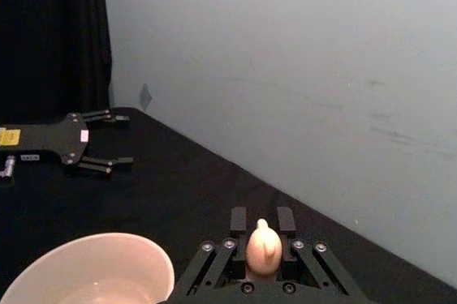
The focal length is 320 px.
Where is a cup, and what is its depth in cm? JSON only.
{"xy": [86, 271], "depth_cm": 31.0}
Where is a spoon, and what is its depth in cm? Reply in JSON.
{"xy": [265, 248], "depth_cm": 13.2}
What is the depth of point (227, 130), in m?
0.64
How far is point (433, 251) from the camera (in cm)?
39.7
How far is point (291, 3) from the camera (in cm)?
47.6
